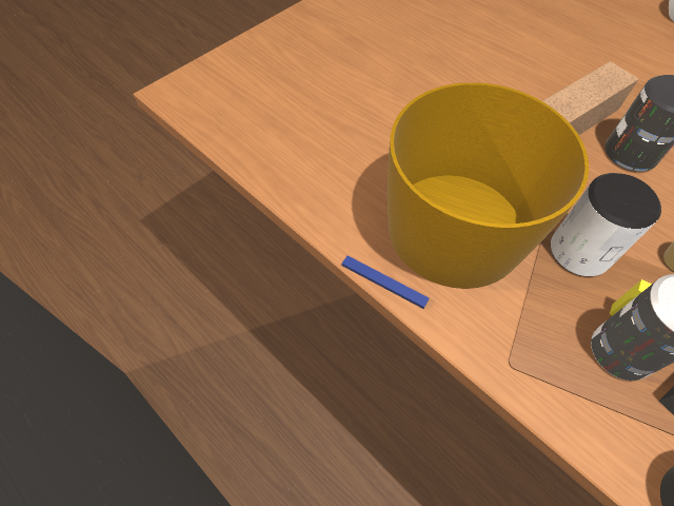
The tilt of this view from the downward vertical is 32°.
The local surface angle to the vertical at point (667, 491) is 3°.
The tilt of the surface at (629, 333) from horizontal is 90°.
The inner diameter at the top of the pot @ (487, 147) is 193 mm.
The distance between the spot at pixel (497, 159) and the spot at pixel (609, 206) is 155 mm.
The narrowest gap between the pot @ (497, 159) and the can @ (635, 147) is 166 mm.
